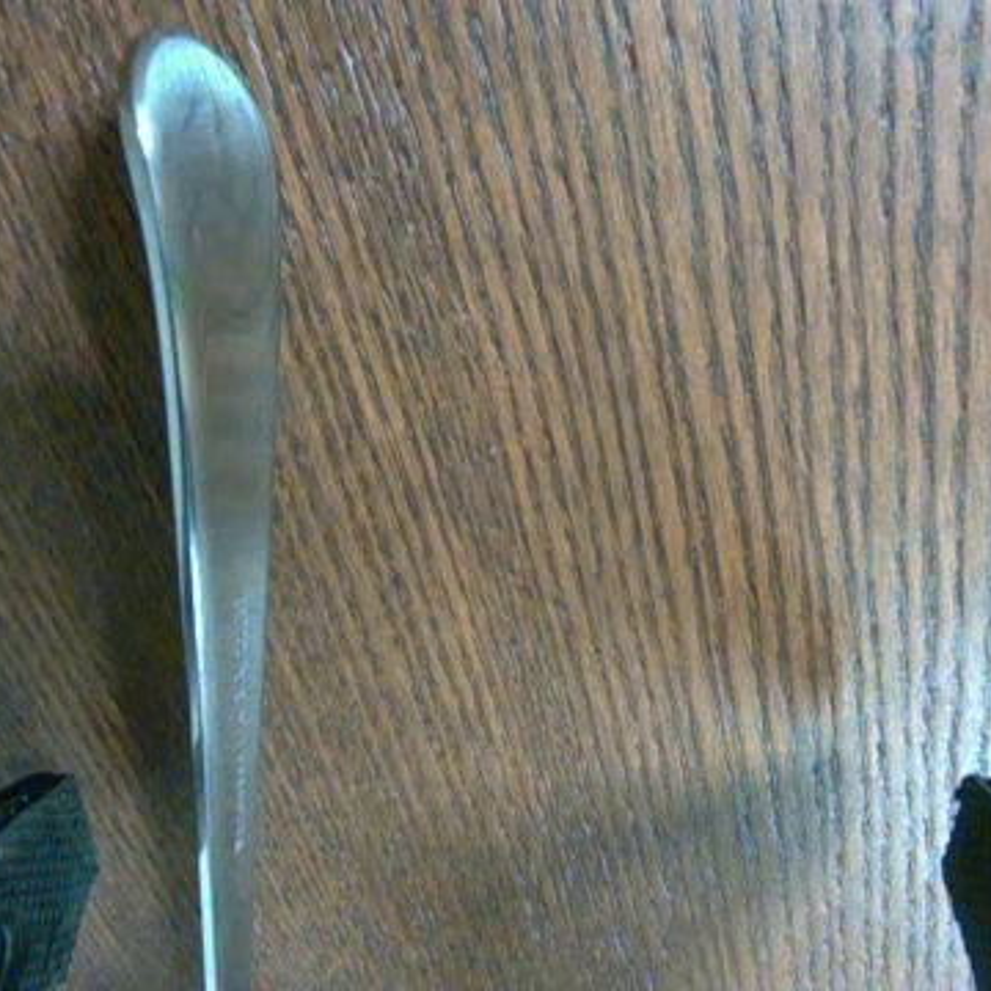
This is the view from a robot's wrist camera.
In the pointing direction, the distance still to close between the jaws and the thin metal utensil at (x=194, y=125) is 0.6 centimetres.
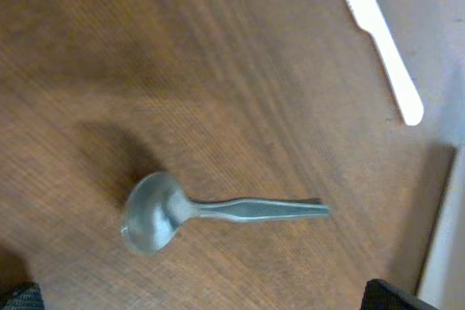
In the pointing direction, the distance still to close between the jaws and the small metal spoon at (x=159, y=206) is 2.8 centimetres.
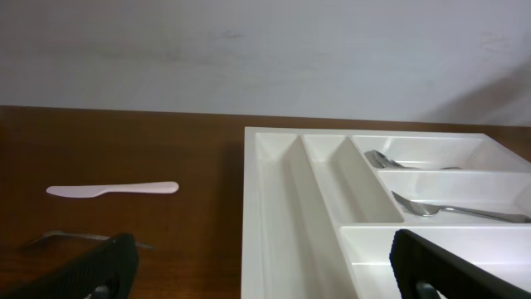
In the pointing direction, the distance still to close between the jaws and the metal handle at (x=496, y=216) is 22.5 centimetres.
